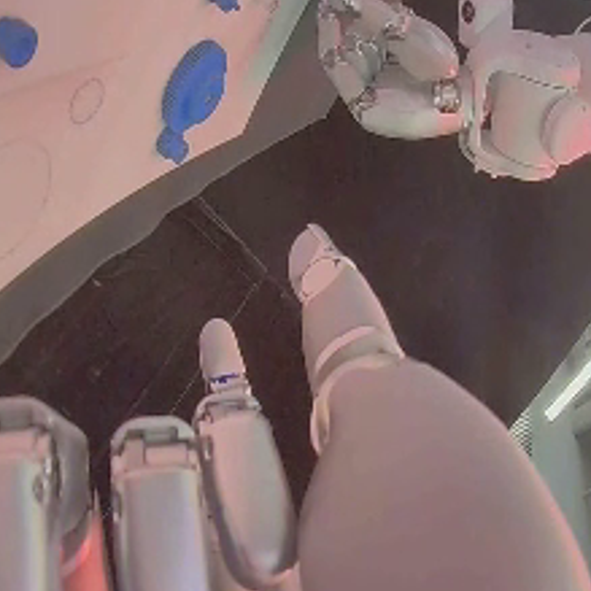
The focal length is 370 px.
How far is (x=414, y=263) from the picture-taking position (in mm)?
913

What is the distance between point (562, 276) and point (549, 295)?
0.059m

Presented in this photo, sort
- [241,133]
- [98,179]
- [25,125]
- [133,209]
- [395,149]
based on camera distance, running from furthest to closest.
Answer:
[395,149]
[241,133]
[133,209]
[98,179]
[25,125]

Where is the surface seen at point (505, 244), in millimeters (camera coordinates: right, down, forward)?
(526, -125, 840)

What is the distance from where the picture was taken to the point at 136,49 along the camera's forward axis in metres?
0.198

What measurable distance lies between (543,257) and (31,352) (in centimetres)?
114.6

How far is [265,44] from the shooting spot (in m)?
0.339

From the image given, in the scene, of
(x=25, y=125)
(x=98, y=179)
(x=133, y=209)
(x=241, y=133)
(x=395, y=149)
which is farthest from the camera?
(x=395, y=149)

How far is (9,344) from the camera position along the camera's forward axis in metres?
0.236

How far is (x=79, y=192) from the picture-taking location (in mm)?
231

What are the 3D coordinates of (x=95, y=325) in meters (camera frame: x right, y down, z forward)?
(-0.376, 0.031, 0.638)

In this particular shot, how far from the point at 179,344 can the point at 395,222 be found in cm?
55.0

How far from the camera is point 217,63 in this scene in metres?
0.261

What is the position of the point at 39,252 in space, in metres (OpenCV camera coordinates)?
(-0.175, -0.032, 0.221)

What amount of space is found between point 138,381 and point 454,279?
786 mm

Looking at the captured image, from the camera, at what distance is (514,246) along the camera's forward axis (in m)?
0.838

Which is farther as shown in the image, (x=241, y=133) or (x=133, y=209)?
(x=241, y=133)

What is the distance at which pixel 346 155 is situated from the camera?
2.712 ft

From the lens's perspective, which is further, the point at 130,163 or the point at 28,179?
the point at 130,163

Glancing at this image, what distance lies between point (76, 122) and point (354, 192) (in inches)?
28.70

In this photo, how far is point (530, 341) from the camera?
0.941 metres

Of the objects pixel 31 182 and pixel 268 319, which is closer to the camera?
pixel 31 182

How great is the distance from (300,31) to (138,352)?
55.4 centimetres
